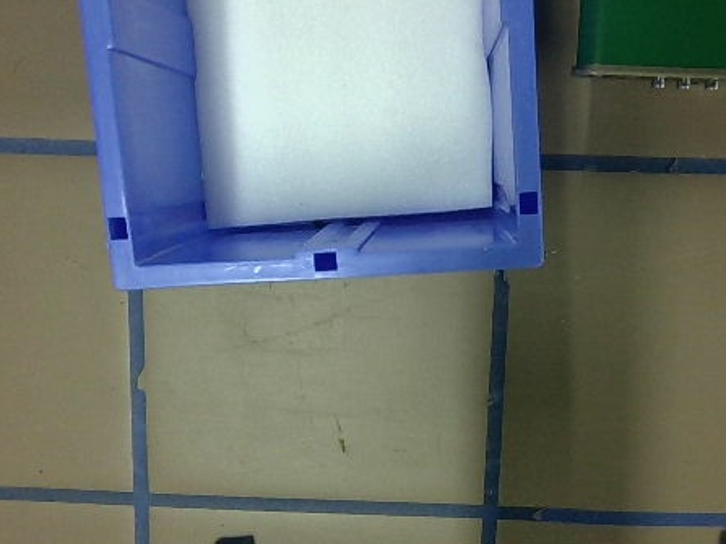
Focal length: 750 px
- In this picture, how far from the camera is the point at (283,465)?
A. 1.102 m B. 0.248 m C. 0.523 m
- C
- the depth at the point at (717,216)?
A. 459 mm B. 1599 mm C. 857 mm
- A
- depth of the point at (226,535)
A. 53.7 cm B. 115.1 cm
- A
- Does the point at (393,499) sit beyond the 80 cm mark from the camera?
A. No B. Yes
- A
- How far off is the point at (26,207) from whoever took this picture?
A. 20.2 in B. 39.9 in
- A
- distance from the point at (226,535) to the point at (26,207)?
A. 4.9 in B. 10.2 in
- B
